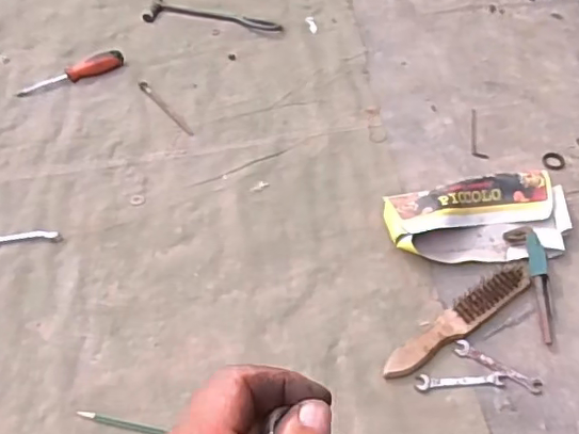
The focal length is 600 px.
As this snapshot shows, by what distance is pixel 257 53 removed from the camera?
1.169m

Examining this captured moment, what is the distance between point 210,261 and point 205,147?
0.235 meters

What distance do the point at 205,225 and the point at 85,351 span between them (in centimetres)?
25.2

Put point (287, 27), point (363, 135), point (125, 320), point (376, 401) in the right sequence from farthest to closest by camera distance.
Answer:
point (287, 27), point (363, 135), point (125, 320), point (376, 401)

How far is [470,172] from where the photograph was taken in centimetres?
97.8

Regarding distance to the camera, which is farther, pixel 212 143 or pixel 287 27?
pixel 287 27

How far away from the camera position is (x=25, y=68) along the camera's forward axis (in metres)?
1.169

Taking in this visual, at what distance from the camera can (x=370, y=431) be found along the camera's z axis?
74.6cm

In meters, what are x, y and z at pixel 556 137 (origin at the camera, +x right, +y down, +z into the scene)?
(0.466, -0.140, 1.022)

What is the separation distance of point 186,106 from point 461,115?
1.639ft

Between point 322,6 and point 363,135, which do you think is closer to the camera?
point 363,135

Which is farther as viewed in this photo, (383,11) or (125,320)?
(383,11)

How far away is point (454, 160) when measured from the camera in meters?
0.989

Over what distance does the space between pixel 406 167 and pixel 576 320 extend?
0.357 metres

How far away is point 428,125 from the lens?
1056 millimetres

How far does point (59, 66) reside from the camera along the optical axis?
117.4 centimetres

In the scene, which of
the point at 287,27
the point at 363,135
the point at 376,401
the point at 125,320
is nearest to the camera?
the point at 376,401

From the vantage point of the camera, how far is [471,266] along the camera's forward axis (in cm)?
86.5

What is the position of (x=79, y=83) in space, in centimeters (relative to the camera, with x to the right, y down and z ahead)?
(-39.0, -24.9, 114.1)

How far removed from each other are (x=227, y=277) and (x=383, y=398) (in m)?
0.287

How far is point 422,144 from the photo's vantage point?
102.6 cm

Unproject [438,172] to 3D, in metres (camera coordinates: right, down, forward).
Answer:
(0.248, -0.074, 0.982)

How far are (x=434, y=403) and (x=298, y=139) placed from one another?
1.625 ft
